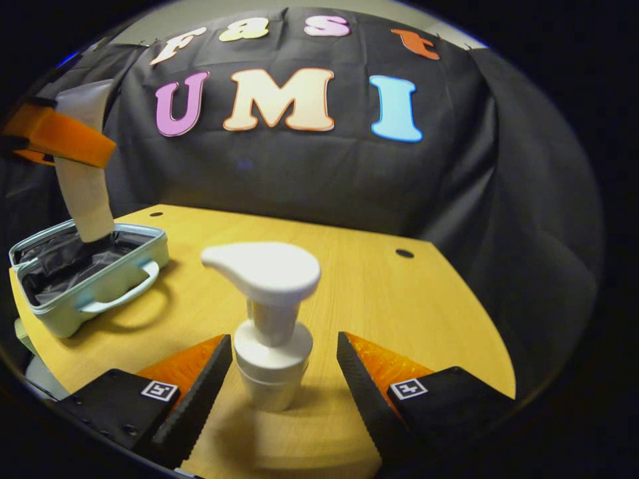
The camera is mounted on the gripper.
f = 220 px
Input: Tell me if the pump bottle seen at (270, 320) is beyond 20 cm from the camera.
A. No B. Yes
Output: A.
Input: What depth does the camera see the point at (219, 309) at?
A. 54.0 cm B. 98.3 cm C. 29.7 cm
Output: C.
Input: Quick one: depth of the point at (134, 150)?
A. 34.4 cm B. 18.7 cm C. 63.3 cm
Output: C.
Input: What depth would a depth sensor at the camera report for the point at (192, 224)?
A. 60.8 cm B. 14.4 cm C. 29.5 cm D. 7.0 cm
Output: A.
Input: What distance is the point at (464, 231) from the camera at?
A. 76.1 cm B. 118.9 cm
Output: A.
